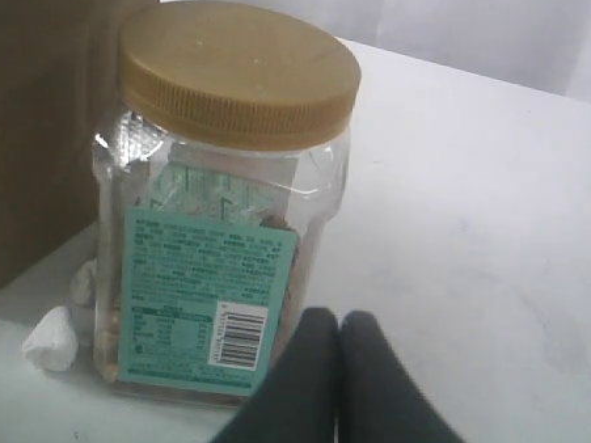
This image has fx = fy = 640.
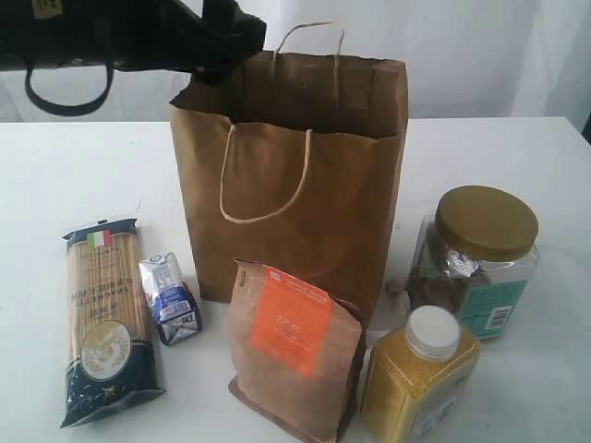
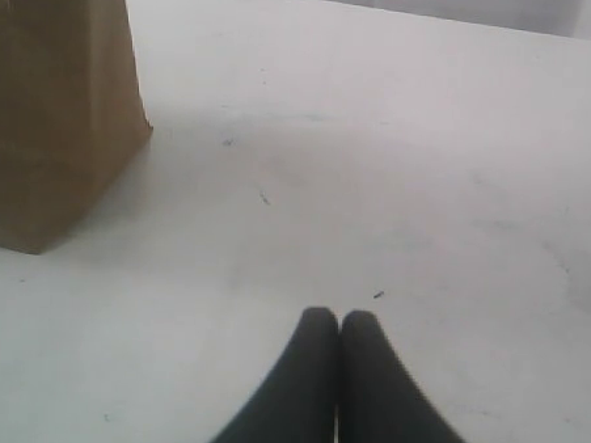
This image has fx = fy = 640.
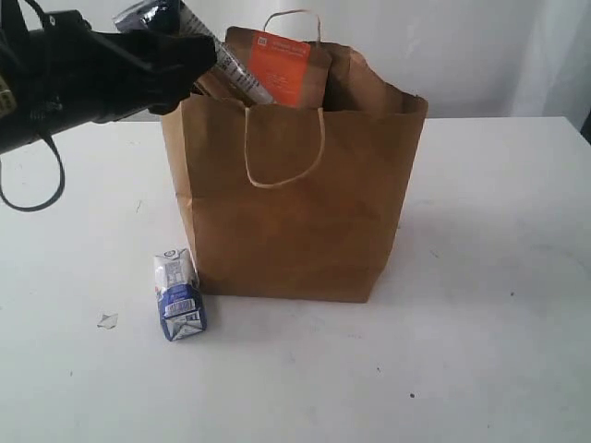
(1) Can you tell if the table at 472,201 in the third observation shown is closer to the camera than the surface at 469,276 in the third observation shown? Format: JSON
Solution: {"value": false}
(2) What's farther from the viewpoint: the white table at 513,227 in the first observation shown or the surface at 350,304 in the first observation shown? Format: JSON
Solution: {"value": "white table at 513,227 in the first observation shown"}
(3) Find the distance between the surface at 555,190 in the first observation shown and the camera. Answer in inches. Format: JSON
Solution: {"value_in": 20.2}
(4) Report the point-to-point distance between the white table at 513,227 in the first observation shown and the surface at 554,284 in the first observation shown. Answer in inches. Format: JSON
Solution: {"value_in": 2.4}
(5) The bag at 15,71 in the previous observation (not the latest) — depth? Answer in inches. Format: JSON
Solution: {"value_in": 11.7}
